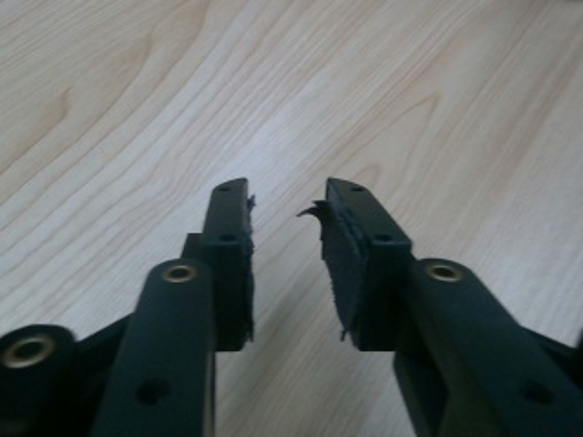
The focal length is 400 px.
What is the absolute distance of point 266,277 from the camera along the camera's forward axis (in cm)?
13.7

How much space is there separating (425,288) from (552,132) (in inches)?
5.59

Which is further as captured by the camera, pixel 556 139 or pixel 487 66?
pixel 487 66

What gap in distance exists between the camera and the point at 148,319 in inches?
2.43

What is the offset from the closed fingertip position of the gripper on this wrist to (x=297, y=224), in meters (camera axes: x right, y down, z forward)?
(0.002, 0.000, 0.036)

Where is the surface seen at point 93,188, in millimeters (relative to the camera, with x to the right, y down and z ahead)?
(-79, -12, 151)

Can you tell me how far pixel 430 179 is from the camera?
0.525ft

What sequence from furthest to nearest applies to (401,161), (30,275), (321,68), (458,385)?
(321,68), (401,161), (30,275), (458,385)

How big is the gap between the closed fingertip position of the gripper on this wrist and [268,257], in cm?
3.3

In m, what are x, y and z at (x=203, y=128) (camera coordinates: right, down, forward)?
(-0.038, -0.039, 0.167)

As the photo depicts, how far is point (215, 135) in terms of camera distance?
0.545 feet

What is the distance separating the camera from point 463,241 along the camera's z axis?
0.484 feet

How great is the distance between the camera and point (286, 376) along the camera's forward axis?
0.12 meters

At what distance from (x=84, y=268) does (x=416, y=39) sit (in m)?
0.18

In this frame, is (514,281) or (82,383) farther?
(514,281)

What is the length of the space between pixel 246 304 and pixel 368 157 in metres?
0.10

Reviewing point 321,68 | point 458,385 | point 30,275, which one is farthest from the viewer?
point 321,68

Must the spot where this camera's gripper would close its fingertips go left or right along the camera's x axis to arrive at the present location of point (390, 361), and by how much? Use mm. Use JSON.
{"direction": "right", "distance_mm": 30}

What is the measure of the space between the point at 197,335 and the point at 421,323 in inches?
1.52

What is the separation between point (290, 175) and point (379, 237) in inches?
3.22

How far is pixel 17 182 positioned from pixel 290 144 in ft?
0.37

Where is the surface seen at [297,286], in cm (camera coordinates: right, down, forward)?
(0.2, 2.3, 13.7)

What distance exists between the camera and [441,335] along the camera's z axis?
63 millimetres

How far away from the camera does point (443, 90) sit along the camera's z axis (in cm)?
18.4

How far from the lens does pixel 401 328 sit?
82 millimetres

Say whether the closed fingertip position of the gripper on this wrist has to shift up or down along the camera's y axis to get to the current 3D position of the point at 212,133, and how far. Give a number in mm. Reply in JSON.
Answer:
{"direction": "up", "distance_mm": 38}

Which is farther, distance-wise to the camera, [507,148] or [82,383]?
[507,148]
